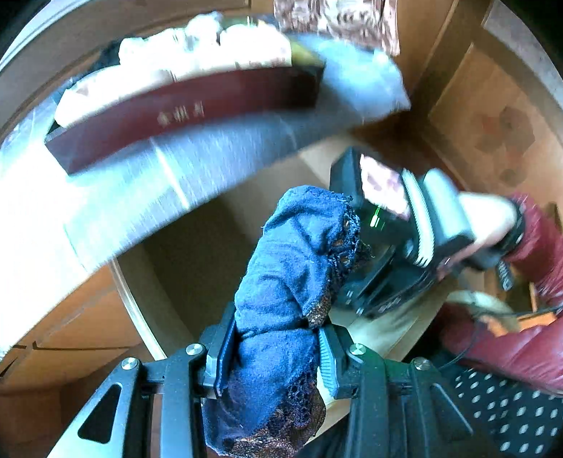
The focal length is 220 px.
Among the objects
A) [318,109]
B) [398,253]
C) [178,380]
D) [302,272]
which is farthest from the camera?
[318,109]

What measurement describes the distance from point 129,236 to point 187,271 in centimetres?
15.0

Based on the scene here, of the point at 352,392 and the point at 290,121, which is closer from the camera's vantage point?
the point at 352,392

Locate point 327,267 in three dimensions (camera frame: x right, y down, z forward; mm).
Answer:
(20, 16, 92)

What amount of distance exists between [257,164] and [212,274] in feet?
0.56

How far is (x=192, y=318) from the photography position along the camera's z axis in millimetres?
254

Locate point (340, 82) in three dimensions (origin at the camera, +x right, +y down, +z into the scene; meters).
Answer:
(0.077, -0.191, 0.236)

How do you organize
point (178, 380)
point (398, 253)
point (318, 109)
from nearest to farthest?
1. point (178, 380)
2. point (398, 253)
3. point (318, 109)

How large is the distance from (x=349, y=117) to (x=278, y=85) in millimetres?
92

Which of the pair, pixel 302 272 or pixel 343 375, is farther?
pixel 302 272

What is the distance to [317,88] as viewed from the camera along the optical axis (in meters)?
0.20

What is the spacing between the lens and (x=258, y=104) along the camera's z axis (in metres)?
0.19

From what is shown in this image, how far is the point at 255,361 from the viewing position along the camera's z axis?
0.07 m

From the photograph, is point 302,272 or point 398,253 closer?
point 302,272

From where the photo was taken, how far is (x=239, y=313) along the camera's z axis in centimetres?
8.9

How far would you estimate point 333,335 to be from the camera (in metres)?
0.09

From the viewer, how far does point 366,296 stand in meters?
0.17

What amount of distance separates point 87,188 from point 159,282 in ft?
0.55

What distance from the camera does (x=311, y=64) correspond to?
0.573 ft

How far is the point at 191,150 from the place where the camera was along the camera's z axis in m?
0.17

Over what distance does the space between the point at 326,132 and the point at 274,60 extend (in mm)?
90

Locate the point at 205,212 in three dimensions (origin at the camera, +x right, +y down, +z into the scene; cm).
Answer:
(-11.4, -2.7, 32.0)
